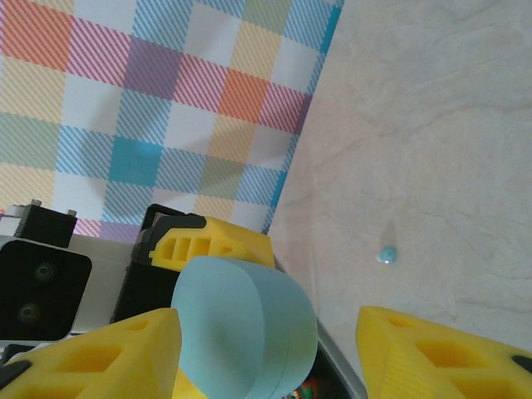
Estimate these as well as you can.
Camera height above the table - 32 cm
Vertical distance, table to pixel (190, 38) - 24 cm
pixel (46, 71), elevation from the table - 45 cm
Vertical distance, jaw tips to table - 28 cm
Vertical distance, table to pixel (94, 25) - 39 cm
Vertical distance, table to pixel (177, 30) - 26 cm
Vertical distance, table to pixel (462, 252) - 0 cm
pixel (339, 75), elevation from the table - 0 cm
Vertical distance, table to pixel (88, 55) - 40 cm
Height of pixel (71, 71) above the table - 42 cm
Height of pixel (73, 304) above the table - 33 cm
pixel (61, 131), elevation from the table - 42 cm
